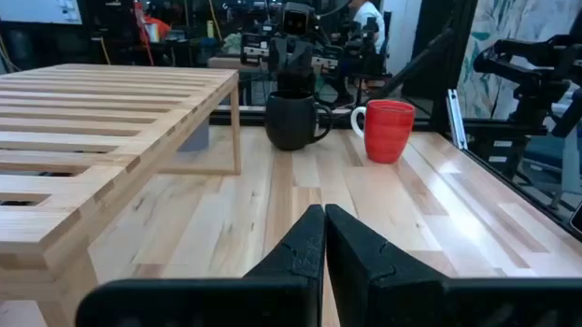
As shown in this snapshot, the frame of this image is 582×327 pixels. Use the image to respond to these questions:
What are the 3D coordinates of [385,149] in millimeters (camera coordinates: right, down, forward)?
(181, -26, 576)

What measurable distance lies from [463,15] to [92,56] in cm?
489.2

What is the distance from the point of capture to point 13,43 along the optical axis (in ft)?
13.259

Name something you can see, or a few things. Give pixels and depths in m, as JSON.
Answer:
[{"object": "black mug", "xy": [292, 120], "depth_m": 0.594}]

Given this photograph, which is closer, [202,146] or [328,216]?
[328,216]

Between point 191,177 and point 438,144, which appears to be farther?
point 438,144

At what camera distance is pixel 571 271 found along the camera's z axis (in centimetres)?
33.8

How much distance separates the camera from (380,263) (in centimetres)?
6.3

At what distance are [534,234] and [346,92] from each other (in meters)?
3.229

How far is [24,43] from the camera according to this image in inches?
159.85

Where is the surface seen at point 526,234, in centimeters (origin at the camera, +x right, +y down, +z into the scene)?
(31.9, 9.7, 40.0)

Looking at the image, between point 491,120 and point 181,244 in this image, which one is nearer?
point 181,244

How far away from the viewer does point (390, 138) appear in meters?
0.561

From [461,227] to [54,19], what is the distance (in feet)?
17.199

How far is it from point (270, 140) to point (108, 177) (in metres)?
0.497

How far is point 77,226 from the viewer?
4.83 inches

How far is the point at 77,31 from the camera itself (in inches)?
160.87

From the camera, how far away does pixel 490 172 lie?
1.921ft
